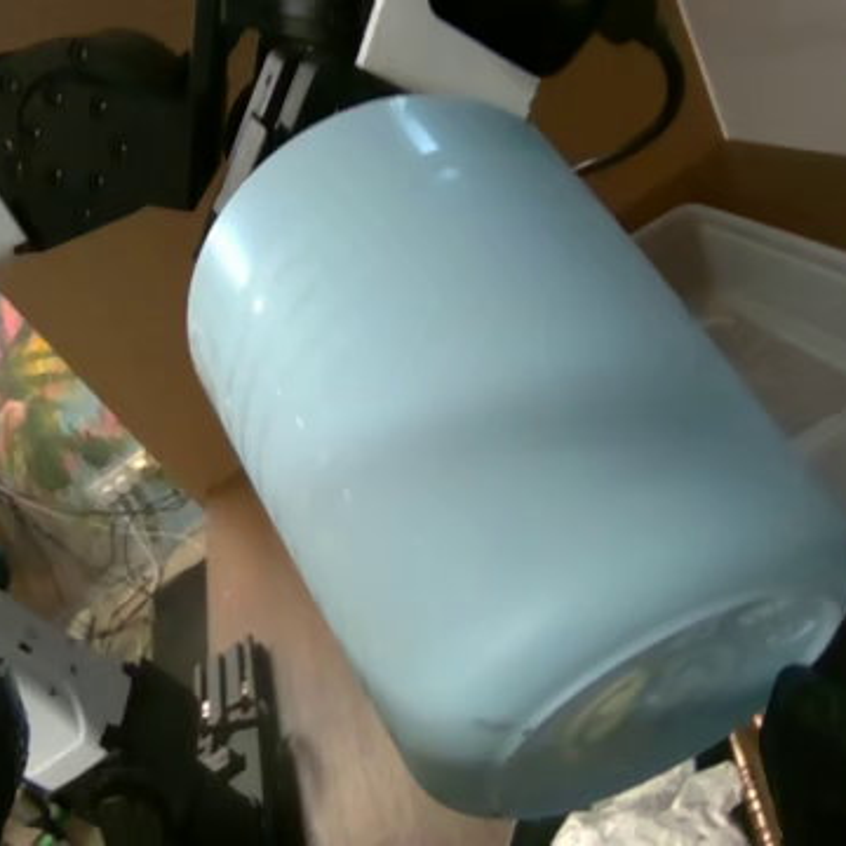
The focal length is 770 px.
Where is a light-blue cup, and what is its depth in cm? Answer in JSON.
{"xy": [569, 539], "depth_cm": 7.5}
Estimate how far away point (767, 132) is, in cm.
88.1
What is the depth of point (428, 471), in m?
0.083
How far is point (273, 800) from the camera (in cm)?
53.0
